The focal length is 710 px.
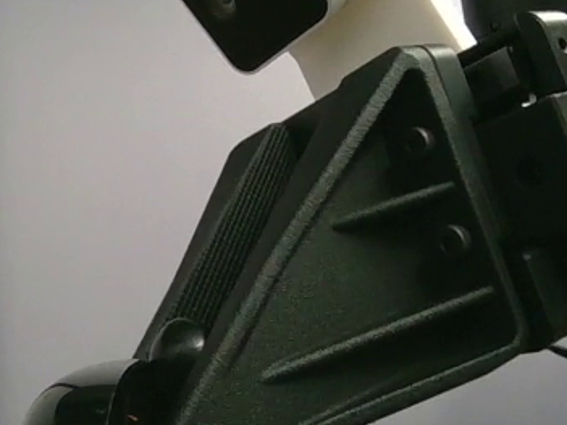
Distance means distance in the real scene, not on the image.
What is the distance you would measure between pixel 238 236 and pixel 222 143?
0.707 m

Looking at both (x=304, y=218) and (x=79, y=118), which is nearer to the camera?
(x=304, y=218)

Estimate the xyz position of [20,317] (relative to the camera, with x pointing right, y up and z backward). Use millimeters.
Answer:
(-353, -140, -913)

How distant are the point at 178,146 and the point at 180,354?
2.448 ft

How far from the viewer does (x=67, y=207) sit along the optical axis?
898 millimetres

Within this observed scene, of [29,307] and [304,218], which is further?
[29,307]

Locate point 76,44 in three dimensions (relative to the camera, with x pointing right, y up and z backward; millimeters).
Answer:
(-275, 223, -902)

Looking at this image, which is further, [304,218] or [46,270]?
[46,270]

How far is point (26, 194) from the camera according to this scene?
0.915m

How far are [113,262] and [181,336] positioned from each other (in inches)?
30.41

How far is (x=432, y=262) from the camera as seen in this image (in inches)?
5.73

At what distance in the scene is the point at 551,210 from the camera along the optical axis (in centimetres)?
14.8

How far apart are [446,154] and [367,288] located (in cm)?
3.3

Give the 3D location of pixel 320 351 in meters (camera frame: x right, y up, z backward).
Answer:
(0.006, -0.025, -0.128)

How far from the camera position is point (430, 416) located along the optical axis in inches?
30.29

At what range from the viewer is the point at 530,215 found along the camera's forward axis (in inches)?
5.90

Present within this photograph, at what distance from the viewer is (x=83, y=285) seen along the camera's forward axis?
0.888 m

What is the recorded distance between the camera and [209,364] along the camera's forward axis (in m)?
0.121

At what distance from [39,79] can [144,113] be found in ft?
0.551

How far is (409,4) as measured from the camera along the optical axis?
0.175m

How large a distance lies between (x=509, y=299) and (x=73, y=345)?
82.3 cm
